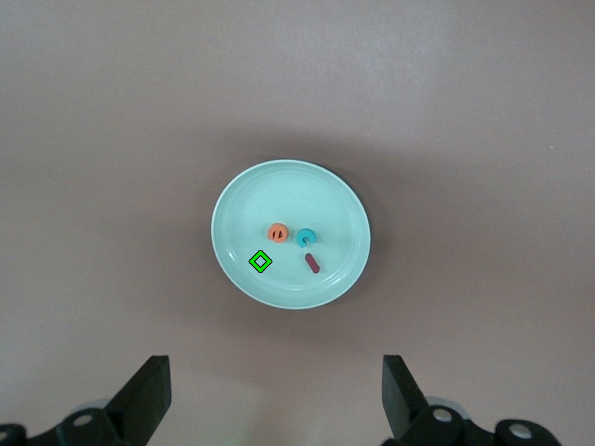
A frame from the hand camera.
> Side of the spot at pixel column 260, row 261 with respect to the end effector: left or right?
left
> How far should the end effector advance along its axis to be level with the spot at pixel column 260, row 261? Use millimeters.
312
